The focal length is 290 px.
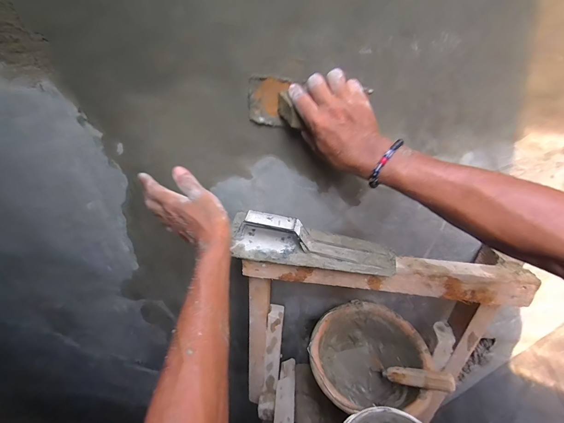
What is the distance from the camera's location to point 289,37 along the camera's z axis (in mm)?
354

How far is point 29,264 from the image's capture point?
2.677ft

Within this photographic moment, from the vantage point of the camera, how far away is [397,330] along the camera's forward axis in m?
0.699

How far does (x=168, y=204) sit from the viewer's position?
0.360 meters

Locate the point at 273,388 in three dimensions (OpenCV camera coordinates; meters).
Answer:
(-0.023, 0.470, 0.758)

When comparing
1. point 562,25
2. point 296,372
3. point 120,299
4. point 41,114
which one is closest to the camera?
point 562,25

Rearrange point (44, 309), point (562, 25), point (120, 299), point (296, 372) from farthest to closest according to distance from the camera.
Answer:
point (44, 309), point (120, 299), point (296, 372), point (562, 25)

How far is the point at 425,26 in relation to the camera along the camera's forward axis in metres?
0.329

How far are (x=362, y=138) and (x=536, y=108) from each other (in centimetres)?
24.1

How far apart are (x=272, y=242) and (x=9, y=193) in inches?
23.32

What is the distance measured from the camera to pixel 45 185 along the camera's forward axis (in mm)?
591

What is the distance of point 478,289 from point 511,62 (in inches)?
13.61

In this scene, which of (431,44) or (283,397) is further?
(283,397)

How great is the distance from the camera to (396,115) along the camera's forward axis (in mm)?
398

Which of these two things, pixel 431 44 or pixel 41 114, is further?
pixel 41 114

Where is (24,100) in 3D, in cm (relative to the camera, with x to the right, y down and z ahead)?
(-41.9, -18.0, 46.5)

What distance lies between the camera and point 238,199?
1.793ft

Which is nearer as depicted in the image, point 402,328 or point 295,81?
point 295,81

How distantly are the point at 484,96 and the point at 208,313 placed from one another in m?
0.432

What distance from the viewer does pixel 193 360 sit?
0.270 m

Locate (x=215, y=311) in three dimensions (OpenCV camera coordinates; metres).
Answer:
(-0.072, 0.108, 0.310)

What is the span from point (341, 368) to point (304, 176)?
49.3cm

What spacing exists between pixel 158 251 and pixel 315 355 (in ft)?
1.438
